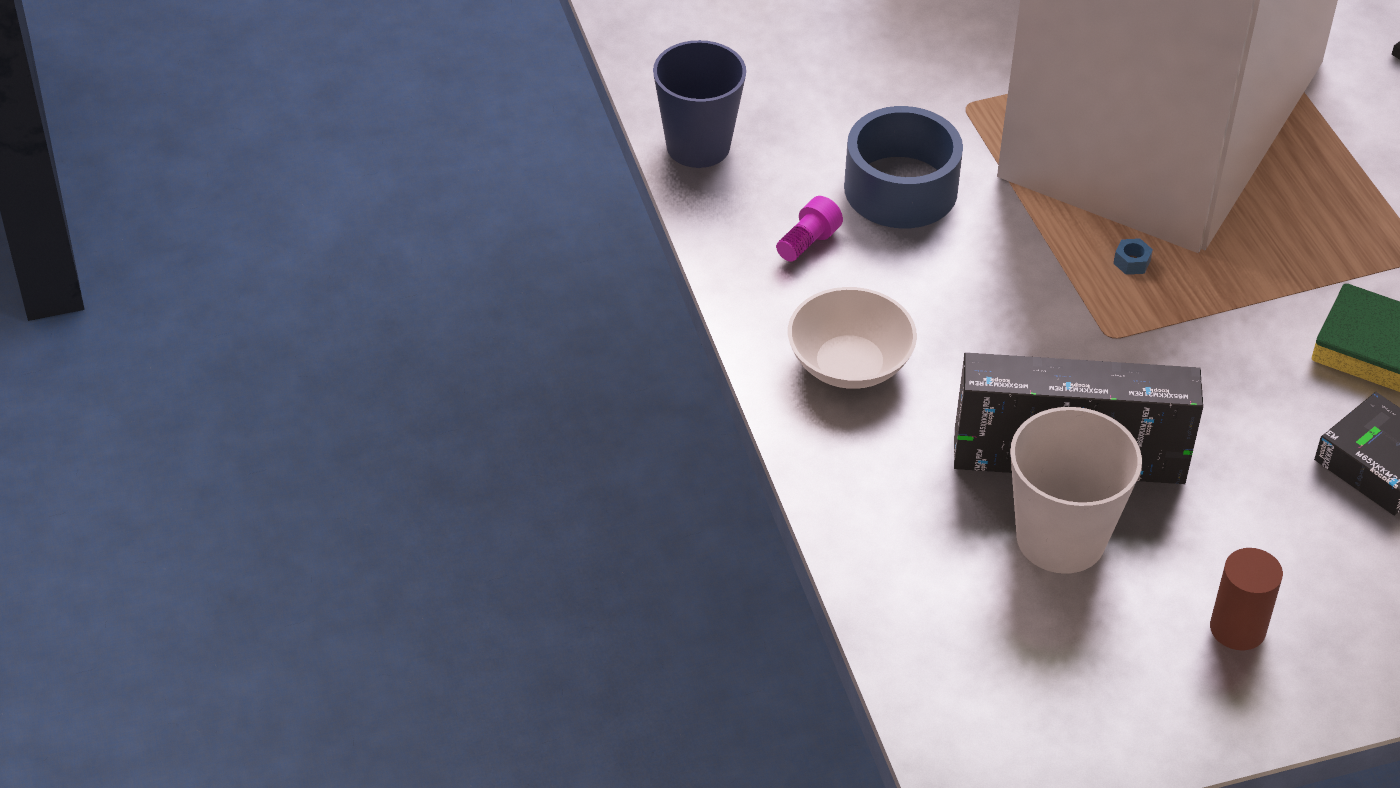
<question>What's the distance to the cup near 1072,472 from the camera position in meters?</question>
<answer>1.86 m, roughly.</answer>
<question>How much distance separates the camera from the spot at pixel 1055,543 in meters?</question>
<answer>It's roughly 1.81 m from the lens.</answer>
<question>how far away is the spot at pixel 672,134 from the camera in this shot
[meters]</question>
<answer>That's 2.10 m.</answer>
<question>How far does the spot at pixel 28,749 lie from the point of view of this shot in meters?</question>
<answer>Looks like 2.62 m.</answer>
